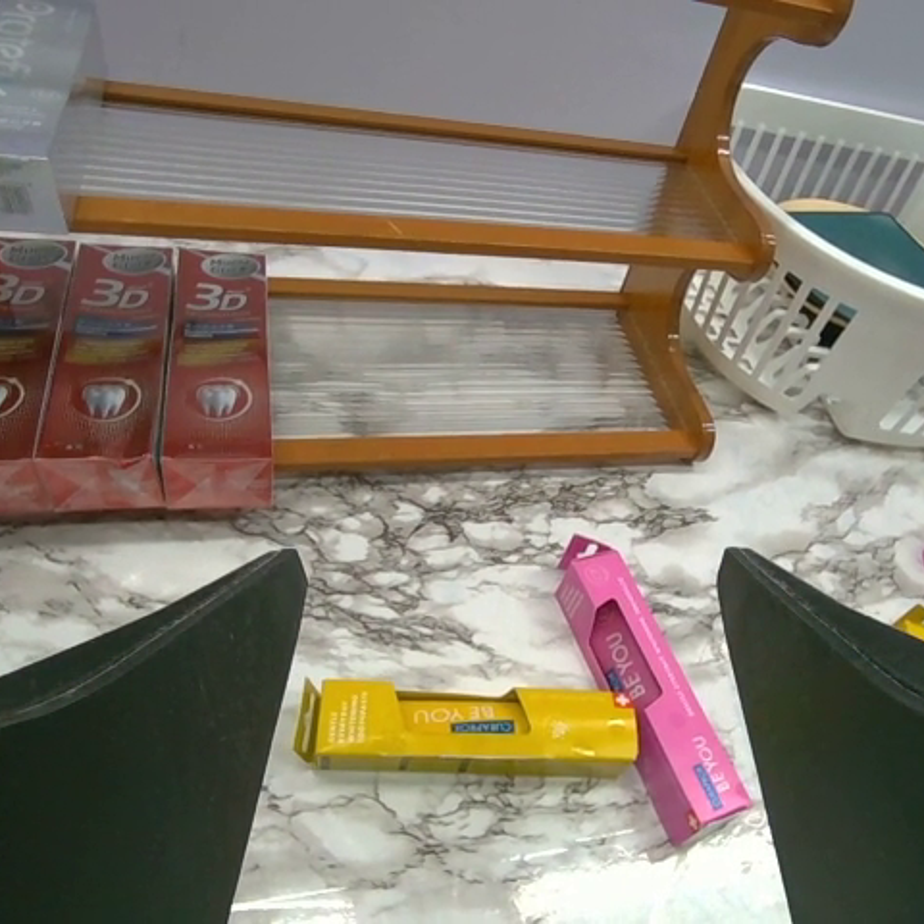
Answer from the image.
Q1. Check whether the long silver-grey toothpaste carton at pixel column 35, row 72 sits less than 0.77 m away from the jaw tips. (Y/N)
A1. Y

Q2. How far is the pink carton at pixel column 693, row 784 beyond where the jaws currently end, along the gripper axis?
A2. Close to 0.038 m.

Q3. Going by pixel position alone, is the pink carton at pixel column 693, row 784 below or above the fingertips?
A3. In the picture, the pink carton at pixel column 693, row 784 is below the fingertips.

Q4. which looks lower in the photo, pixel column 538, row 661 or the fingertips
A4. In the photo, pixel column 538, row 661 appears lower than the fingertips.

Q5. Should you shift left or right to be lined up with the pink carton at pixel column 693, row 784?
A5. I'm going with right.

